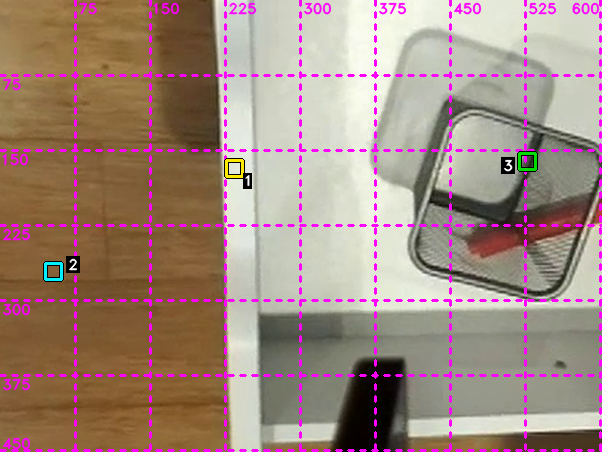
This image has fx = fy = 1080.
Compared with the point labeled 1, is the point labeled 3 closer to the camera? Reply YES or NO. NO.
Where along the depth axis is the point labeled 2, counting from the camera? 1083 mm.
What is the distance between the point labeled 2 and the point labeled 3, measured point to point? 547 mm.
